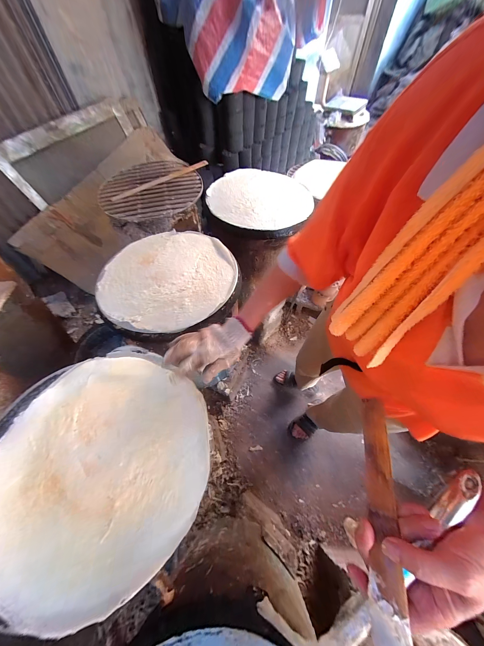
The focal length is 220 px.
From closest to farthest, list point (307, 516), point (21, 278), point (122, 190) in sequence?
point (122, 190) → point (307, 516) → point (21, 278)

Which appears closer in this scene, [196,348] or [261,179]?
[196,348]

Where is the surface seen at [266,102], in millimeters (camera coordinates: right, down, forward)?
(128, -1175, 1146)

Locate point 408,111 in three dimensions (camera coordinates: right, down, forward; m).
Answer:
(0.131, -0.167, 0.170)

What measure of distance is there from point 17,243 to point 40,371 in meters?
0.812

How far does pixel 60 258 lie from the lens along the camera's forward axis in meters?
1.361

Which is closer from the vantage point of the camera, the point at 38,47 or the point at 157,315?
the point at 157,315

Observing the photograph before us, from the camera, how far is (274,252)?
75.8 cm

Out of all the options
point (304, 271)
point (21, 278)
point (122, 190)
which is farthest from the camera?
point (21, 278)

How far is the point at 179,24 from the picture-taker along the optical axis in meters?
0.983

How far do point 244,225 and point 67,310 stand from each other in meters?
1.414

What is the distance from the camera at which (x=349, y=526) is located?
885 mm

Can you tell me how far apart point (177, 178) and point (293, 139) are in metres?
1.163

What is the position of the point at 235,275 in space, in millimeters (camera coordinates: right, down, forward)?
(-18, -130, 586)

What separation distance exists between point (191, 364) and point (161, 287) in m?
0.260

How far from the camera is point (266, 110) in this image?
118.6cm

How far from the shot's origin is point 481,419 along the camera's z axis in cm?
22.8

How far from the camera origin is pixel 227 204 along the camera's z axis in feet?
2.364

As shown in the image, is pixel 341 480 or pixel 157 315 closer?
pixel 157 315

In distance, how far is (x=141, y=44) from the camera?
1236mm

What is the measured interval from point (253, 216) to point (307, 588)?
1301 mm

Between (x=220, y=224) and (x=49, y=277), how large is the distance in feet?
4.385

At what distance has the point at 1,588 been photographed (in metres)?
0.285
